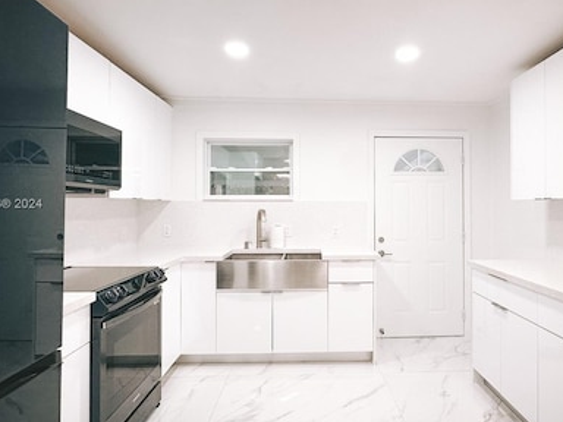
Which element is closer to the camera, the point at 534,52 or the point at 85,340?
the point at 85,340

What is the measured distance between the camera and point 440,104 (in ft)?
11.7

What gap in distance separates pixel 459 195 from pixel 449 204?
0.14 meters

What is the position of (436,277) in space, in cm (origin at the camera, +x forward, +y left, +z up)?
(362, -156, -67)

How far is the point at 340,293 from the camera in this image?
309 cm

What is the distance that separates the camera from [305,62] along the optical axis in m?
2.64

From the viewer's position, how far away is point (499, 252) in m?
3.41

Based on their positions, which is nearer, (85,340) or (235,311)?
(85,340)

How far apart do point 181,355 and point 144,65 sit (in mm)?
2295

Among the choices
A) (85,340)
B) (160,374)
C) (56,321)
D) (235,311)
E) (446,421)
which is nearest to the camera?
(56,321)

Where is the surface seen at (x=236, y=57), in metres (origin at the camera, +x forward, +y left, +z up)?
(2.64, 0.29, 1.06)

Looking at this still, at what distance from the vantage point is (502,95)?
3255mm

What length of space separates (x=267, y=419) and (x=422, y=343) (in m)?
1.83

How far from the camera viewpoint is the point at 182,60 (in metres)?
2.74

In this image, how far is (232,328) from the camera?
3.15m

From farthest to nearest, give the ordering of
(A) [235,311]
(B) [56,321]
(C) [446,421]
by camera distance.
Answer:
(A) [235,311] > (C) [446,421] > (B) [56,321]

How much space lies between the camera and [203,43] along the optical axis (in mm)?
2418

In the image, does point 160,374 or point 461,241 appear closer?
point 160,374

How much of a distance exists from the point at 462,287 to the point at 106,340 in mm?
3147

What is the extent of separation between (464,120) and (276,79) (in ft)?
6.37

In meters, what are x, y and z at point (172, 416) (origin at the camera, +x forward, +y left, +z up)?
(2.44, 0.66, -1.27)

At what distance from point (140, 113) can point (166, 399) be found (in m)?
2.05

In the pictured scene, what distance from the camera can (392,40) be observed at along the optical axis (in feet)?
7.24
